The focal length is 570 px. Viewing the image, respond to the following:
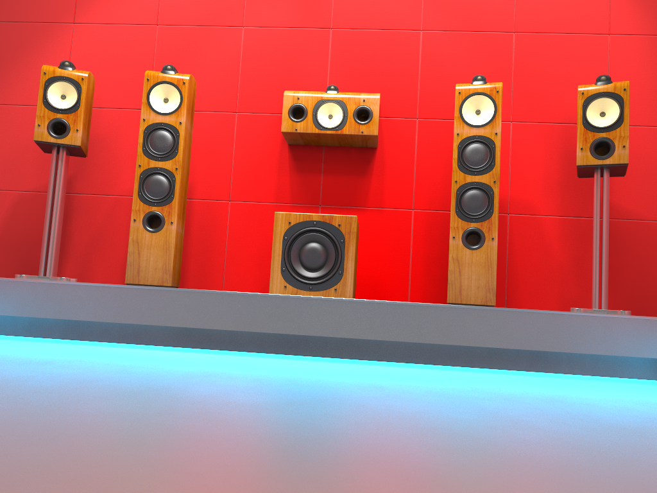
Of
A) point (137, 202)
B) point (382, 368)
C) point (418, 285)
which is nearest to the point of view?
point (382, 368)

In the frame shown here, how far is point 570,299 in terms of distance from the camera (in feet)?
9.61

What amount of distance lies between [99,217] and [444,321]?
2.03 meters

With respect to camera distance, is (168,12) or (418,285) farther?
(168,12)

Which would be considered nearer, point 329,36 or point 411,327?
point 411,327

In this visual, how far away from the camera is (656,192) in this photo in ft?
9.68

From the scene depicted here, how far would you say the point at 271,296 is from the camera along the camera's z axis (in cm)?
225

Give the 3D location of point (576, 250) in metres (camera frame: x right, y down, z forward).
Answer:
(1.29, 0.02, 2.95)

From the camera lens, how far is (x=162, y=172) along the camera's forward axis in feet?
8.50

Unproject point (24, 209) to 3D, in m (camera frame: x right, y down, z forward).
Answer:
(-1.71, -0.21, 3.21)

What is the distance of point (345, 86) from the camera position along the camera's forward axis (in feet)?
10.3

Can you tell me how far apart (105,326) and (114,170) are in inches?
41.8

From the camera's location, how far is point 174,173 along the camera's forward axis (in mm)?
2602

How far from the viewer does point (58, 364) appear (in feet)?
5.57

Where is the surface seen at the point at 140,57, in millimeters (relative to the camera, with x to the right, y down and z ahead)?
(-1075, -1079, 3249)

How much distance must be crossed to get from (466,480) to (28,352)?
66.3 inches

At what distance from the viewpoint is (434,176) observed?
3.05m

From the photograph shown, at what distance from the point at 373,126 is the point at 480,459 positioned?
2174 millimetres

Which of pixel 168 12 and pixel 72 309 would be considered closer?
pixel 72 309

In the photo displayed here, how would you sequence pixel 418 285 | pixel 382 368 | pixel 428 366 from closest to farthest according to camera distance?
pixel 382 368, pixel 428 366, pixel 418 285

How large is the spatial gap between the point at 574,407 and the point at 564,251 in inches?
64.4

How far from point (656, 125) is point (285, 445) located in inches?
114

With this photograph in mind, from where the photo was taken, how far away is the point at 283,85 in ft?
10.4
